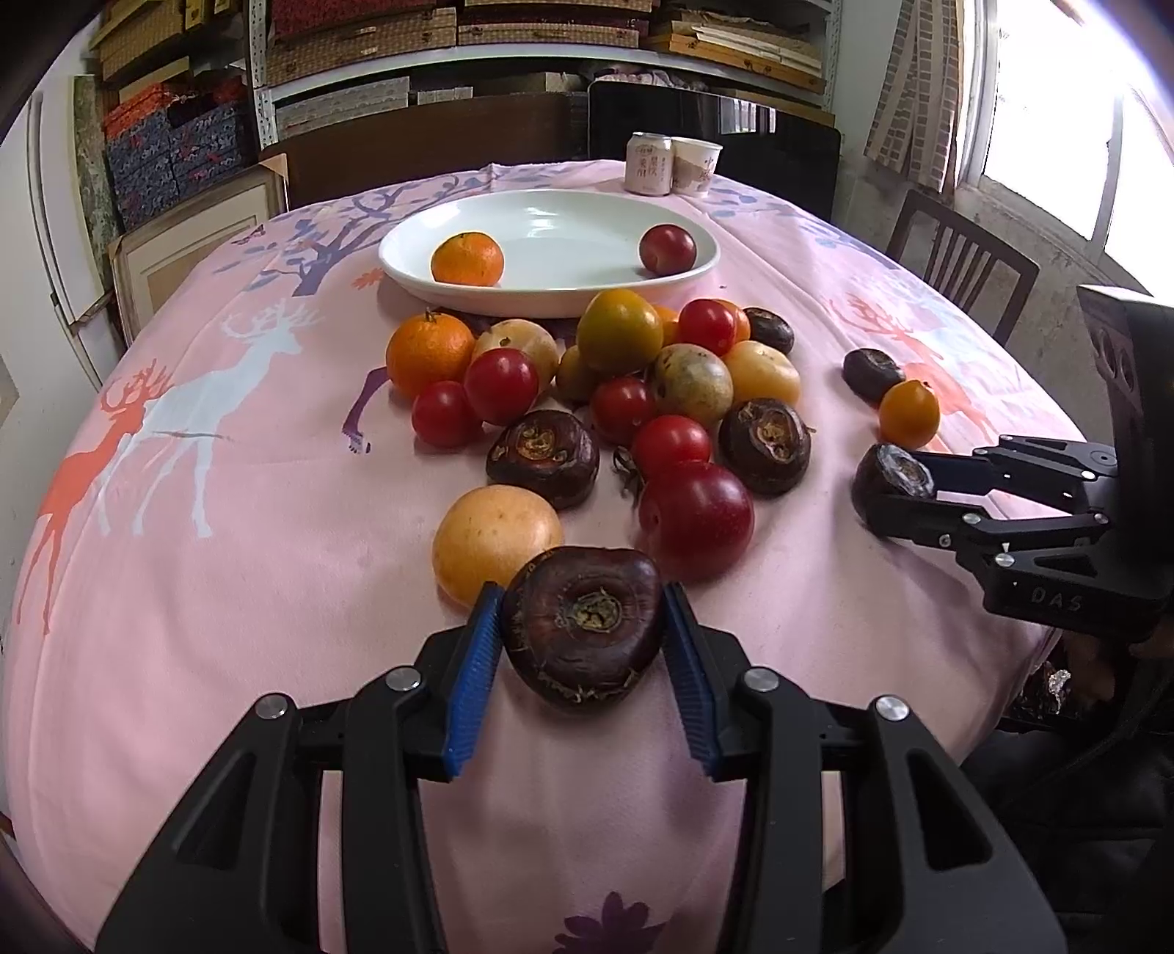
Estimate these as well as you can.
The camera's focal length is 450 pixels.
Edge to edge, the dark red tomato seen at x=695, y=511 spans 1.5 in.
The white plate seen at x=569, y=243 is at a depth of 13.8 in.
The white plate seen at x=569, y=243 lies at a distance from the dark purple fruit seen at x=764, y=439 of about 10.7 in.
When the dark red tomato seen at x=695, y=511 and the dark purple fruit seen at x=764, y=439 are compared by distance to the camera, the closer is the dark red tomato.
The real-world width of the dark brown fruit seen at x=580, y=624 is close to 1.5 in.
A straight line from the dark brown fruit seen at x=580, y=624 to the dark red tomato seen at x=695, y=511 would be 2.1 in long.
